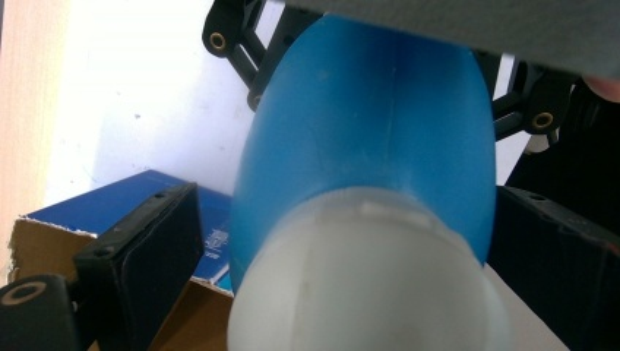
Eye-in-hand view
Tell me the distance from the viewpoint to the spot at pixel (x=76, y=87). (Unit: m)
0.357
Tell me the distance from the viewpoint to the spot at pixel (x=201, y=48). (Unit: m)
0.336
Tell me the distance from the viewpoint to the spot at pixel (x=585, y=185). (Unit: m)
0.450
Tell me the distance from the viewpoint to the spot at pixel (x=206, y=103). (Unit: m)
0.350
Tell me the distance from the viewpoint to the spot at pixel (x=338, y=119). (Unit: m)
0.065
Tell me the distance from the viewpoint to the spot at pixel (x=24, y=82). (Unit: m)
0.367
